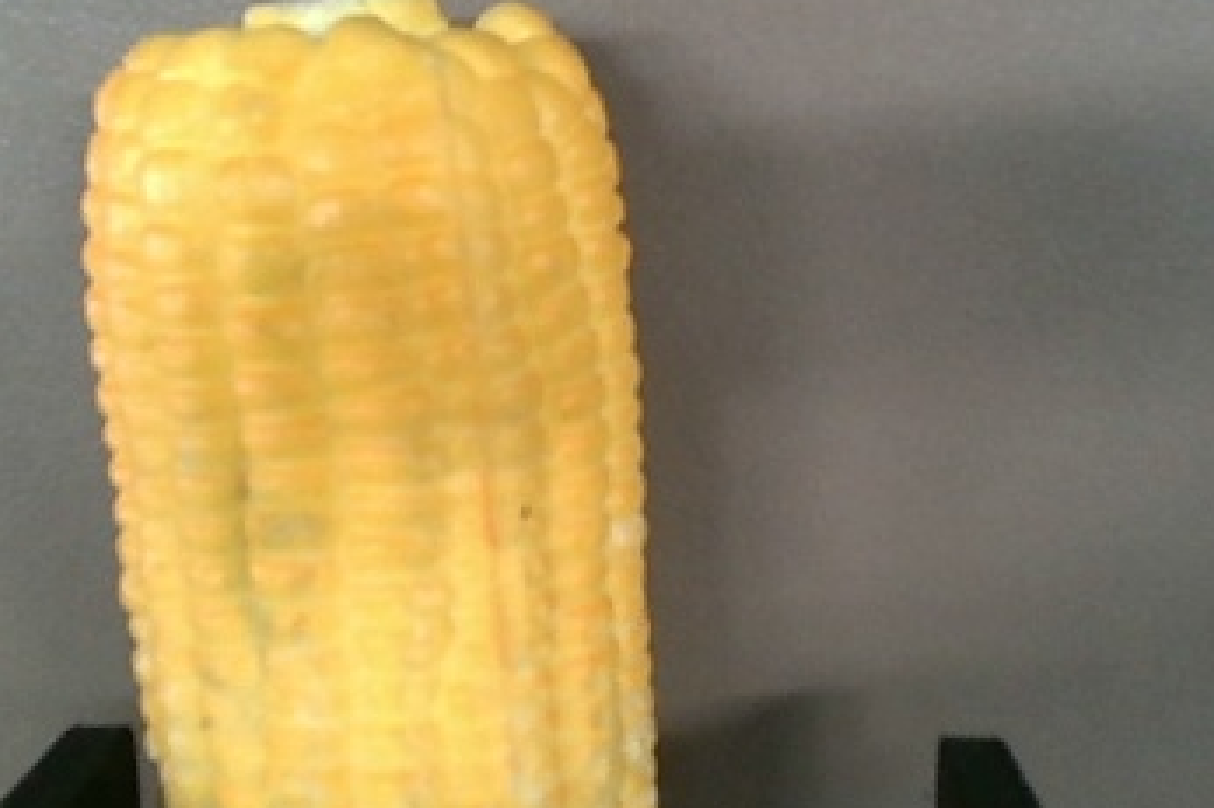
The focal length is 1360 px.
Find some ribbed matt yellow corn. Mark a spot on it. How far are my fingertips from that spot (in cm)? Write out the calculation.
Where the fingertips would meet: pixel (549, 767), depth ≈ 16.4 cm
Ribbed matt yellow corn: pixel (362, 250), depth ≈ 11.2 cm
Forward = object depth - fingertip depth = 11.2 - 16.4 = -5.2 cm
Right of the fingertips ≈ -1.2 cm
Down from the fingertips ≈ -6.2 cm
Straight-line distance = √(forward² + right² + down²) = √((-5.2)² + (-1.2)² + (-6.2)²) = 8.2 cm
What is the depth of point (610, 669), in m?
0.128
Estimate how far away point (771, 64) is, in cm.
15.3
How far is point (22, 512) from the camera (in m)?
0.160
